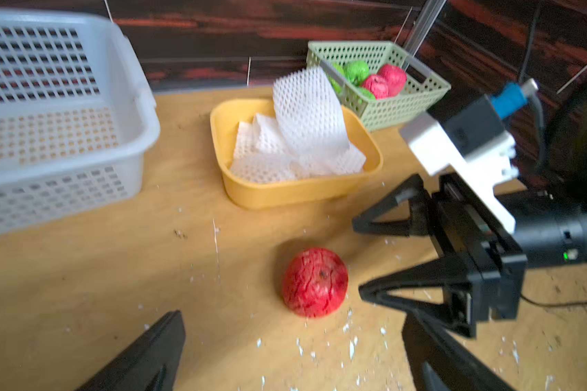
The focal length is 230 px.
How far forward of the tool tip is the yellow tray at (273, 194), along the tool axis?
Roughly 204 mm.
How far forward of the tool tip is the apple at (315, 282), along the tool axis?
Roughly 102 mm.
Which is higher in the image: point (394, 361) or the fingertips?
The fingertips.
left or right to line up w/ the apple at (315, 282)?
Right.
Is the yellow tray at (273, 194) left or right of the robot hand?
Left.
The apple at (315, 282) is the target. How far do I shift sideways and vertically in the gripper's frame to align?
Right 25 mm and down 88 mm.
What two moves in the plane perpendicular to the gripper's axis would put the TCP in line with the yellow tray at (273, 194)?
Left 21 mm and down 50 mm.
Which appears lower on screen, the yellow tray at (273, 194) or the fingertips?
The fingertips.
